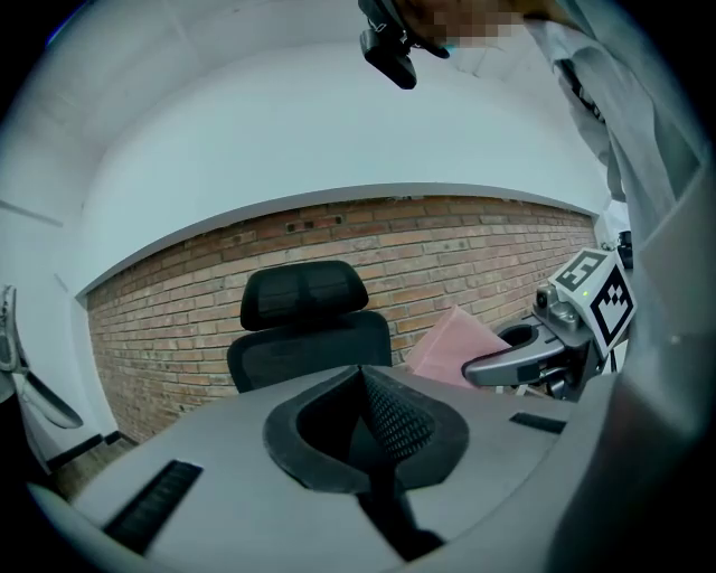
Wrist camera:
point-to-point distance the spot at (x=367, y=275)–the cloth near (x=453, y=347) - 54.5 cm
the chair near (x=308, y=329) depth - 55.3 cm
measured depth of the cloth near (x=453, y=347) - 15.5 cm
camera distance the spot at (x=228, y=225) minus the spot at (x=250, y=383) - 23.3 cm
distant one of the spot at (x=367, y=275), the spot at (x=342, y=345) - the spot at (x=367, y=275)
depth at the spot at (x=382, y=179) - 56.7 cm
